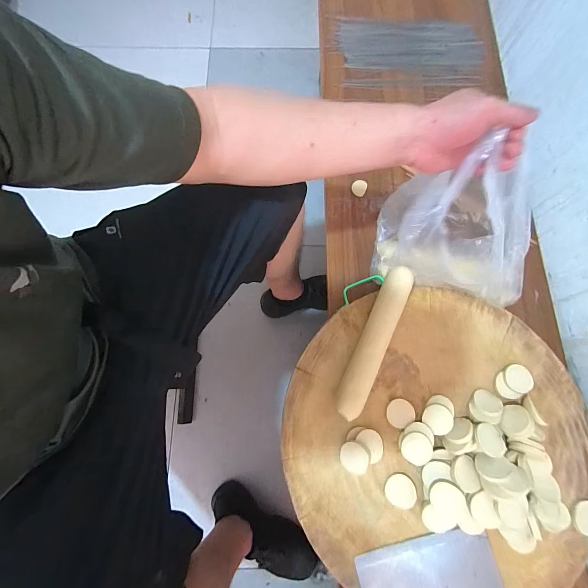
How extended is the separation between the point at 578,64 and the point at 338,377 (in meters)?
0.689

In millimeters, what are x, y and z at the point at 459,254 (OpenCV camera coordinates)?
(240, -57, 448)

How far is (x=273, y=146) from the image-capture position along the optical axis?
1.009ft

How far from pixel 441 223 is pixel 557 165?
1.248ft

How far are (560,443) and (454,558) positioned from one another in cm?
22.7

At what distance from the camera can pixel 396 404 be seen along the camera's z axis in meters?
0.475

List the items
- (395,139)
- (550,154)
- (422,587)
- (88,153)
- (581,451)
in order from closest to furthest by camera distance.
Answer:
1. (88,153)
2. (395,139)
3. (422,587)
4. (581,451)
5. (550,154)

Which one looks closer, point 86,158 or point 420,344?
point 86,158

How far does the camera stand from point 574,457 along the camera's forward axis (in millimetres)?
457

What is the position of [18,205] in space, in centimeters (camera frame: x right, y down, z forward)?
(-19.4, -6.2, 21.4)

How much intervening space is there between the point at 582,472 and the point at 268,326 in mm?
675

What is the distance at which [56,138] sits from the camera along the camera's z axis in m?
0.203

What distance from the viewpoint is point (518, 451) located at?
439 mm

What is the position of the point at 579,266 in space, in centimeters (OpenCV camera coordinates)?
(49.7, -4.9, 54.0)

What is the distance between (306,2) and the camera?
1.139 m

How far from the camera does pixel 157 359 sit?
0.401m

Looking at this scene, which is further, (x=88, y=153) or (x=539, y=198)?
(x=539, y=198)

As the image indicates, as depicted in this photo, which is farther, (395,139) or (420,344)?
(420,344)

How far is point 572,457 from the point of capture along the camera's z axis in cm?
45.7

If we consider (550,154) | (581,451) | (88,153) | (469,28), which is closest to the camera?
(88,153)

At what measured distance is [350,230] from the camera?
614mm

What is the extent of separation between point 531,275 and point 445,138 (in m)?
0.457

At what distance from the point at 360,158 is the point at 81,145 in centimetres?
25.6
